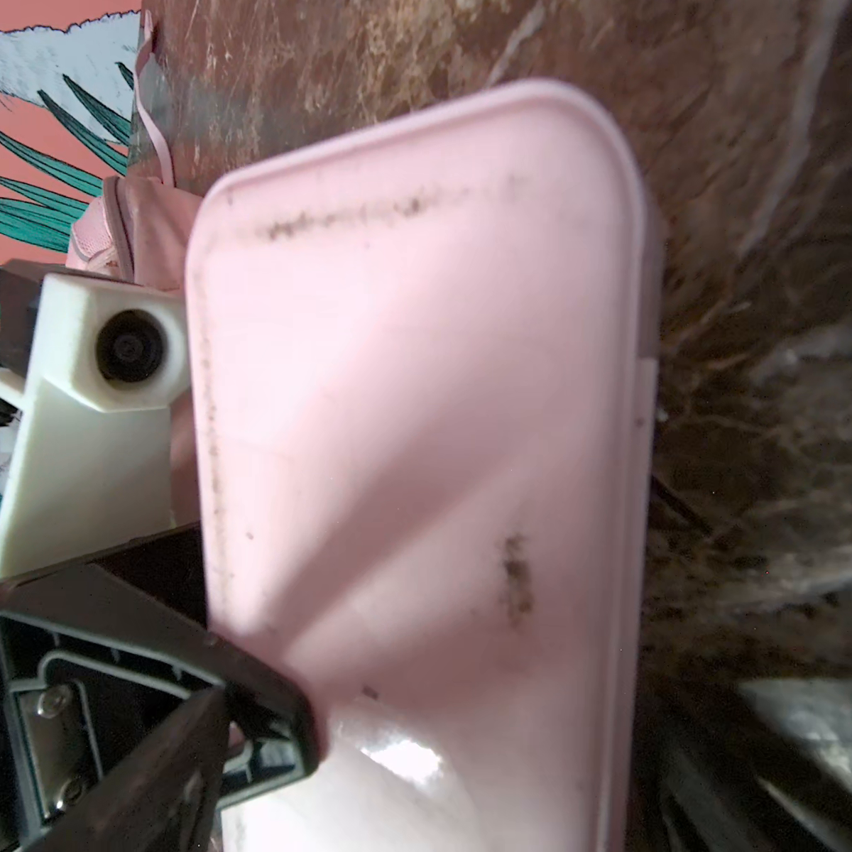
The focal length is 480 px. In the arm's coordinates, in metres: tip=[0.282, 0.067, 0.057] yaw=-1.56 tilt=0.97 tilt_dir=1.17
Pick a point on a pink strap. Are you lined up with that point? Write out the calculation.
Pink strap: pixel (167, 161)
Where the gripper would land if lowered straight down: (418, 715)
Error right in the image ≈ -0.350 m
Error up in the image ≈ 0.210 m
Image right, in the arm's axes = (cos(yaw), sin(yaw)) = (cos(-1.56), sin(-1.56)) = (0.011, -1.000)
Image up, in the arm's axes = (-sin(yaw), cos(yaw)) = (1.000, 0.011)
Move = error right · image right + error up · image up = -0.350 · (0.011, -1.000) + 0.210 · (1.000, 0.011) = (0.206, 0.352) m
Target = tip + move = (0.282, 0.067) + (0.206, 0.352) = (0.488, 0.419) m
Distance to move = √(0.206² + 0.352²) = 0.408 m
Lined up (within 0.02 m)? 0.408 ≥ 0.02, so no
